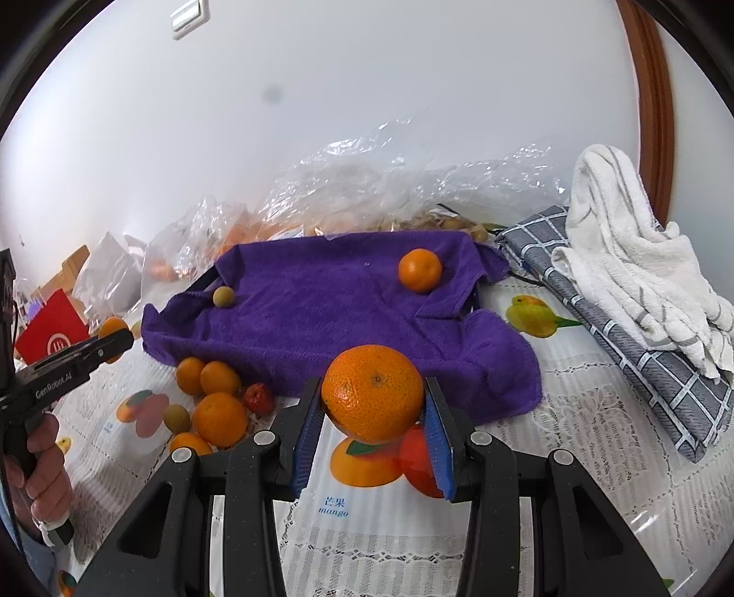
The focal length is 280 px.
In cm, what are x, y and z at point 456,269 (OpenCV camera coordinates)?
(8.6, -4.4, 27.7)

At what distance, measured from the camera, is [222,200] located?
0.456 m

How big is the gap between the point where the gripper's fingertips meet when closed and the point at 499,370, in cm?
7.6

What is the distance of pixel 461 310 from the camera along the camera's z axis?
0.746ft

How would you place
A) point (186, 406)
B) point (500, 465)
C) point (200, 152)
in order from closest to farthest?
1. point (500, 465)
2. point (186, 406)
3. point (200, 152)

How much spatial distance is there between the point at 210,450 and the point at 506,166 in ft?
1.217

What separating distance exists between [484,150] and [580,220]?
18.3cm

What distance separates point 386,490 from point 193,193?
1.937 feet

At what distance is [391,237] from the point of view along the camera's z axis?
0.327 meters

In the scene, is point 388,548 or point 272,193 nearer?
point 388,548

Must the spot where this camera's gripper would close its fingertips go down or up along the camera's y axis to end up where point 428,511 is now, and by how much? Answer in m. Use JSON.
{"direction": "down", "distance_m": 0.068}

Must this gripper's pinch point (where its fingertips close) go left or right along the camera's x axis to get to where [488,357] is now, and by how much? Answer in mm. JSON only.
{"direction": "right", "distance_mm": 66}

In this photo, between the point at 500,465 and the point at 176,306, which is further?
the point at 176,306

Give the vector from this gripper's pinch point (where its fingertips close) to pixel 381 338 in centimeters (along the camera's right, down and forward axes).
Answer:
(0.7, -1.6, 10.0)

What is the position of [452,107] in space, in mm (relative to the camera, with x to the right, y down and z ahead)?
(116, -299, 320)

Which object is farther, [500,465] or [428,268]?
[428,268]

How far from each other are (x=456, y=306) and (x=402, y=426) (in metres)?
0.145

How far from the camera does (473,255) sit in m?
0.261

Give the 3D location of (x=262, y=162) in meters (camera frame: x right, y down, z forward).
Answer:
(-0.186, -0.256, 0.408)

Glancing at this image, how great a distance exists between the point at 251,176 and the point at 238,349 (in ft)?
1.216

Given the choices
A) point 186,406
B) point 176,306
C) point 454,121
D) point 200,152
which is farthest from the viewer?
point 200,152

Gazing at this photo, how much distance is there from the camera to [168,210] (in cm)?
47.8

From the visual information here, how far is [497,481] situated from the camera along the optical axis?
5.6cm

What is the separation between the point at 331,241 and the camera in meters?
0.343

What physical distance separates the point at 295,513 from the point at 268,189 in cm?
46.7

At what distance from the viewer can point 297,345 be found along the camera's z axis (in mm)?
239

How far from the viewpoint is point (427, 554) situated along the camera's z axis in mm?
101
